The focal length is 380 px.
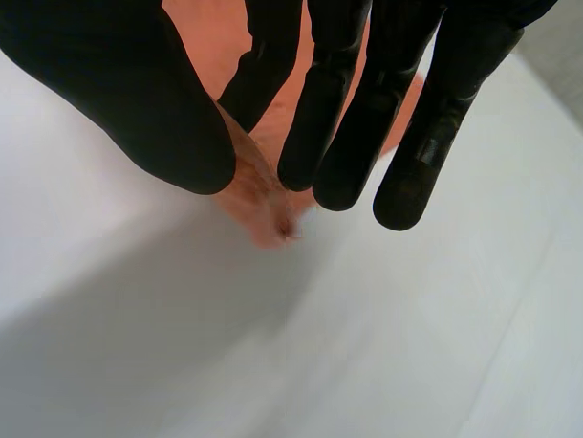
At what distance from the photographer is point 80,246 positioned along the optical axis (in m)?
0.22

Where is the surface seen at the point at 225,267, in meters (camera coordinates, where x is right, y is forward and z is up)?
(-0.044, 0.249, -0.032)

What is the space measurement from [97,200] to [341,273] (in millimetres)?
174

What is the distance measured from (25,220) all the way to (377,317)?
24.0 cm

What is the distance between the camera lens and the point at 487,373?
31.2 cm

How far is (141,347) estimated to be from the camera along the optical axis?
0.713ft

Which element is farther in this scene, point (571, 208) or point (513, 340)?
point (571, 208)

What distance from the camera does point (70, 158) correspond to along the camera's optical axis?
23.2cm

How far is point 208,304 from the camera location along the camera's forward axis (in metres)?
0.24

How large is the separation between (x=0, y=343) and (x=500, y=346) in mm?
361

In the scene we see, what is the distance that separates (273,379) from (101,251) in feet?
0.44

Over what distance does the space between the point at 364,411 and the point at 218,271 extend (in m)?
0.14

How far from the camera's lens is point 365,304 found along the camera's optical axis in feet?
0.93

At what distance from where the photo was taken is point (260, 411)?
0.23 metres

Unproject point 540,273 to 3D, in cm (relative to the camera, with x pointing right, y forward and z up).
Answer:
(24.9, 37.9, -5.5)

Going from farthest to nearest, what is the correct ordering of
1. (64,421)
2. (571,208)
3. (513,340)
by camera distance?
(571,208) > (513,340) > (64,421)

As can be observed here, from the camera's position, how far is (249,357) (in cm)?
23.9

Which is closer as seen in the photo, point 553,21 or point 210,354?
point 210,354

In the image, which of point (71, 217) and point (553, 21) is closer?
point (71, 217)

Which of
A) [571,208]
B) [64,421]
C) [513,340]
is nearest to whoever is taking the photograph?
[64,421]

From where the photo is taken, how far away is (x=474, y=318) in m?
0.32

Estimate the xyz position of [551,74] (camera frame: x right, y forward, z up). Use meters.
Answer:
(0.419, 0.610, 0.233)

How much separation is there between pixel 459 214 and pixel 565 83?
0.43 m
